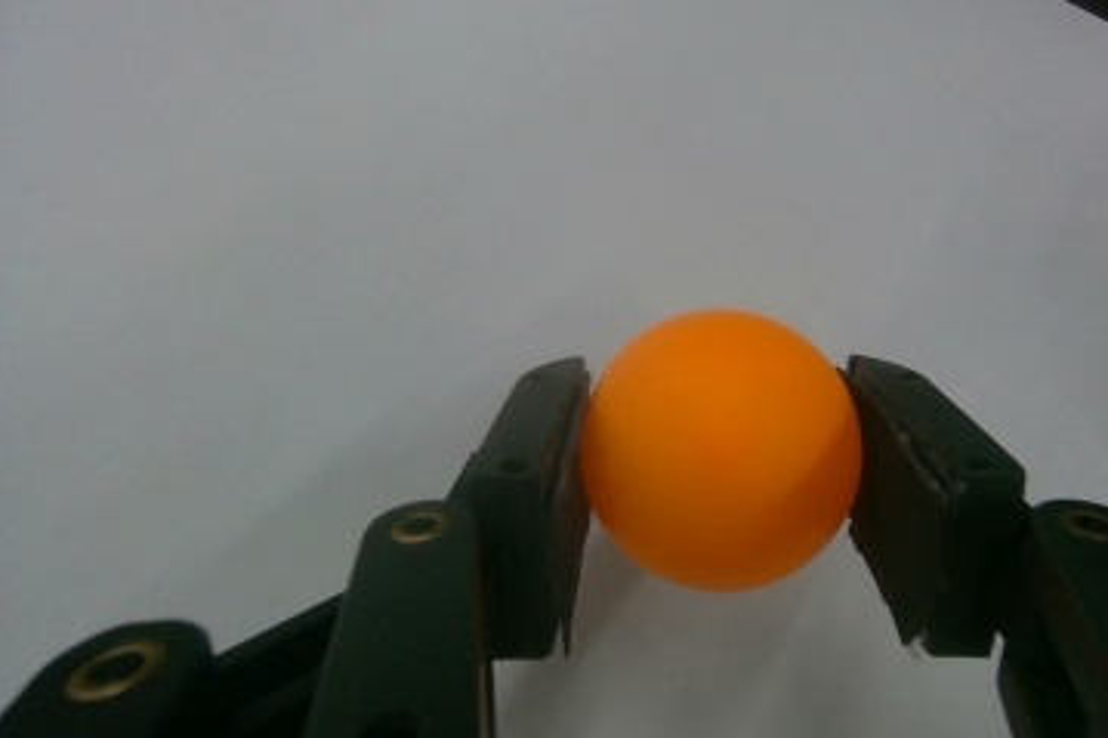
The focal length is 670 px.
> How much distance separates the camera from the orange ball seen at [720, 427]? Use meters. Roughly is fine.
0.07
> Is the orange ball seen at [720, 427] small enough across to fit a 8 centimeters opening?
yes
